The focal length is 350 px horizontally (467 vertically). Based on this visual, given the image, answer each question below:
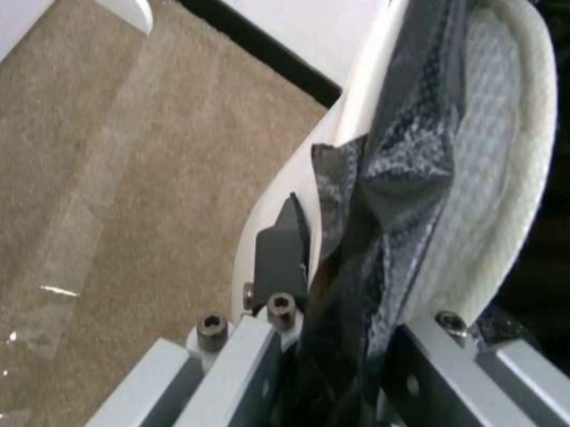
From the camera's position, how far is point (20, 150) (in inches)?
17.61

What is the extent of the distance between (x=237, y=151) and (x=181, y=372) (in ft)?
1.889

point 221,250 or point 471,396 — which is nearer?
point 471,396

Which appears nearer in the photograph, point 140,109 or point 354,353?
point 354,353

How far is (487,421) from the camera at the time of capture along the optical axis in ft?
0.212

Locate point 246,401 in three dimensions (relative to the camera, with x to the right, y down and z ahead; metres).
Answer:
(-0.008, 0.030, 0.072)

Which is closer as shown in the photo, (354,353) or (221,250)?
(354,353)

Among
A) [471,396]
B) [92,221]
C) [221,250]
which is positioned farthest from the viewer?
[221,250]

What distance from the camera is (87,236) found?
44.8 cm

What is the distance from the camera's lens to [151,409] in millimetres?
67

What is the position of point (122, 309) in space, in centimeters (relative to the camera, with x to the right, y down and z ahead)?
(-20.9, 9.2, 43.5)

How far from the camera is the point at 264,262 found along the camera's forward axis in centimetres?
11.2

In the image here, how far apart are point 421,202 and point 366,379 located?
0.033 meters

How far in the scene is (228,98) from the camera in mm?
680

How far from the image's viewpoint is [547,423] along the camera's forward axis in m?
0.069

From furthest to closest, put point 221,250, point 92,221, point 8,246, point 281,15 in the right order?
point 281,15
point 221,250
point 92,221
point 8,246

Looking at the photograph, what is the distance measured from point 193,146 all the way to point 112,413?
55.5 centimetres

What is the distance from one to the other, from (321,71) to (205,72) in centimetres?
25.8

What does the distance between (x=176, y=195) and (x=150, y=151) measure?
0.228ft

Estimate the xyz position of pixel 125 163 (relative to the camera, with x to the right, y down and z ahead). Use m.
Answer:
(-0.242, -0.057, 0.517)

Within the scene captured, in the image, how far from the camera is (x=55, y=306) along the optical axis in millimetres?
398

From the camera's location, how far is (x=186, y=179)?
56.0cm

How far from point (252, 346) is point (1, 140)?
1.707ft
